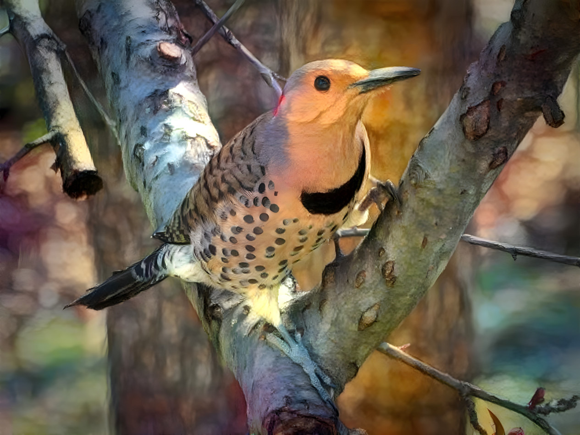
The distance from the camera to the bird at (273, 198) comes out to 497 millimetres.
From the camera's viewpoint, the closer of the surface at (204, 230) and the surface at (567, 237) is the surface at (204, 230).
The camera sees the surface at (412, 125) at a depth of 715 millimetres.
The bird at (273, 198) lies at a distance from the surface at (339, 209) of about 38 millimetres.
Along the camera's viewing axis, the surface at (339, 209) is 500 millimetres out.
